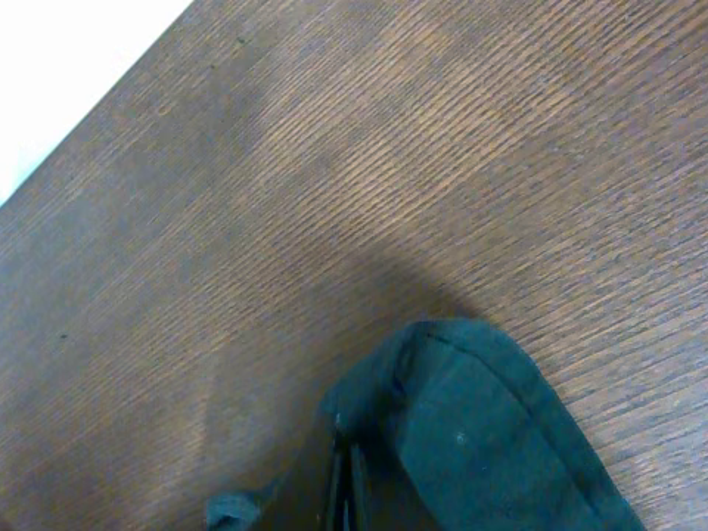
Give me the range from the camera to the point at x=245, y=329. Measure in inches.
8.1

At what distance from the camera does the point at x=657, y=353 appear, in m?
0.147

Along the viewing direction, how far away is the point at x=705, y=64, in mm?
143

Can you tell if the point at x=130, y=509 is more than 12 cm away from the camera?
Yes.

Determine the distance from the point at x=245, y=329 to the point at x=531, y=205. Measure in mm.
124

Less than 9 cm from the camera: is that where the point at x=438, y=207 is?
No.

